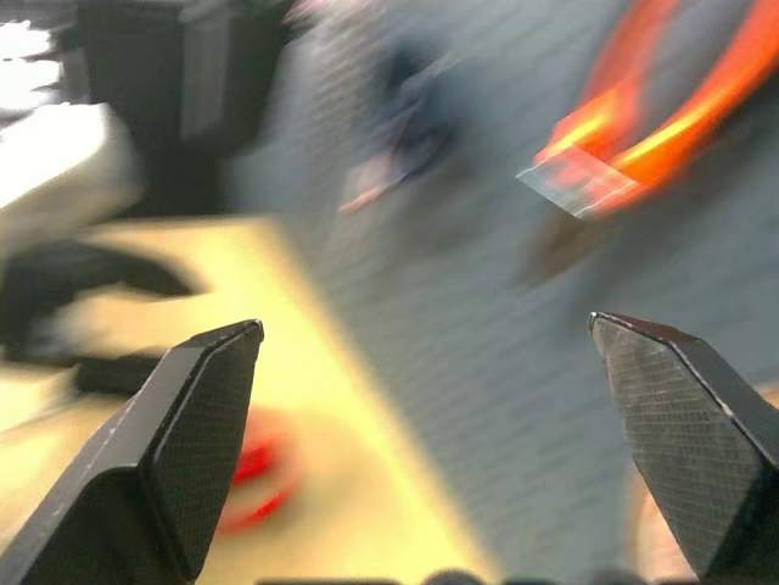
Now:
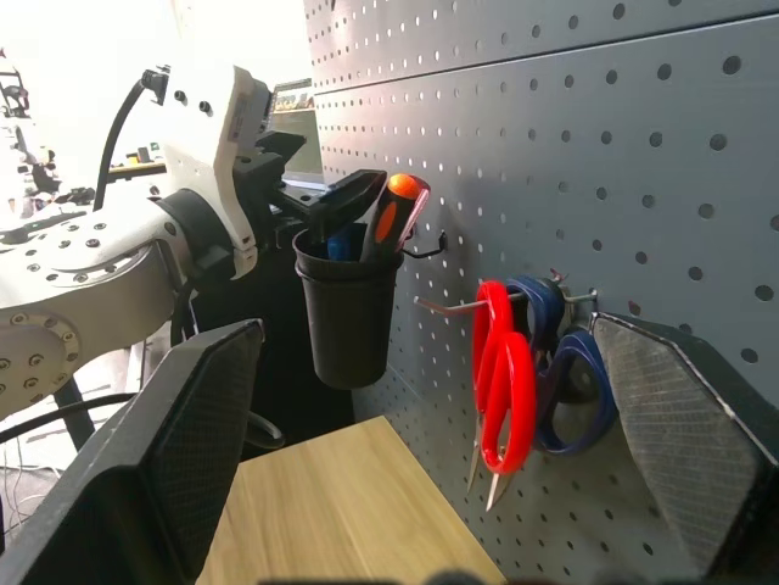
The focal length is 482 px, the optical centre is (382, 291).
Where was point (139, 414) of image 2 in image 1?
on the gripper
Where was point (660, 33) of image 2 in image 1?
out of view
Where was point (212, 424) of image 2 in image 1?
on the gripper
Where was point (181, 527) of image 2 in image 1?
on the gripper
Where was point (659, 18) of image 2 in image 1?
out of view
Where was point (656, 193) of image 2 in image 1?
out of view
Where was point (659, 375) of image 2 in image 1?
on the gripper
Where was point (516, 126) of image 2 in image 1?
out of view
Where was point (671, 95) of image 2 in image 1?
out of view
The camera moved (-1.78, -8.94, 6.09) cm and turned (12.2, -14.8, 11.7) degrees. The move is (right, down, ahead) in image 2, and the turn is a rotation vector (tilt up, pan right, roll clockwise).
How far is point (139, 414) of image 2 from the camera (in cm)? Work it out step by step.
Match in image 1: it moves with the camera, so can't triangulate
Depth ≈ 6.8 cm
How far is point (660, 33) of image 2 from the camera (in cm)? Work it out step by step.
Match in image 1: out of view, so can't triangulate
Depth ≈ 17.3 cm
